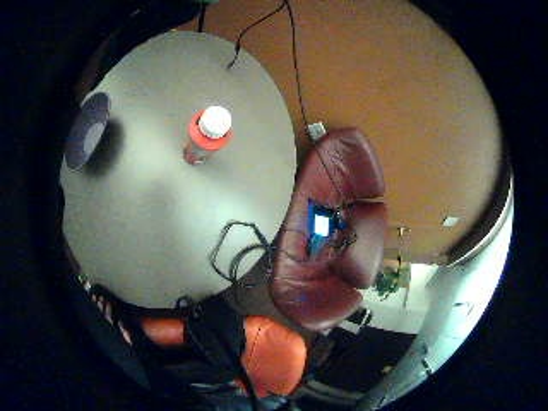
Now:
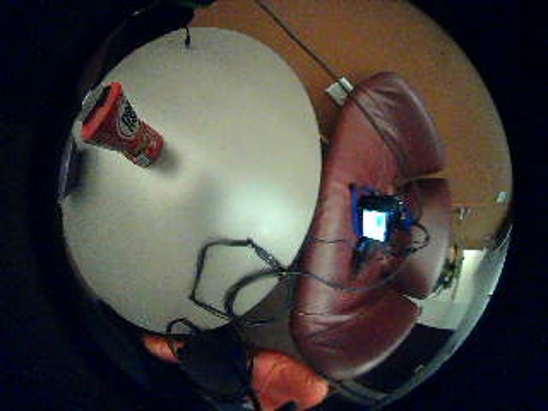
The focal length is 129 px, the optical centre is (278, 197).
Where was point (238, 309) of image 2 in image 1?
[238, 273]
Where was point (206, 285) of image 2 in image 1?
[222, 253]
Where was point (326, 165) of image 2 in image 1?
[296, 184]
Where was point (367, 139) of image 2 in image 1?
[324, 171]
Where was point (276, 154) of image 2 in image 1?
[272, 176]
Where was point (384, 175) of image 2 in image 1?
[331, 196]
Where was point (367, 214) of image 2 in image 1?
[317, 217]
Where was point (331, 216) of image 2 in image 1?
[296, 217]
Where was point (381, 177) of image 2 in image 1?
[329, 197]
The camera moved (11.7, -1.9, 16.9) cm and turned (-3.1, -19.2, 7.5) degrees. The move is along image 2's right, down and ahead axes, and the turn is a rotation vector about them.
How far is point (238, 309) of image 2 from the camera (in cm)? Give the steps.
Match in image 1: (238, 273)
Lens distortion: too large to triangulate
Depth by eye ~ 21.6 cm
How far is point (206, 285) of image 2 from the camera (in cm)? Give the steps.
Match in image 1: (222, 253)
Lens distortion: too large to triangulate
Depth by eye ~ 19.5 cm
